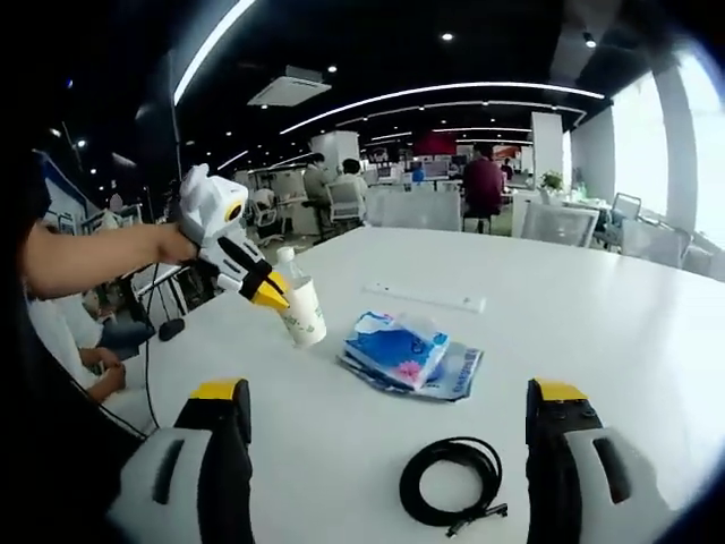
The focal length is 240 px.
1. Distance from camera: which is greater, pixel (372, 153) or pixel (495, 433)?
pixel (372, 153)
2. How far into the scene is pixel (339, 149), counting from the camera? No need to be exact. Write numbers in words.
four hundred ninety-eight centimetres
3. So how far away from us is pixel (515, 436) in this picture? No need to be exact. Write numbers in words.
twenty-one centimetres
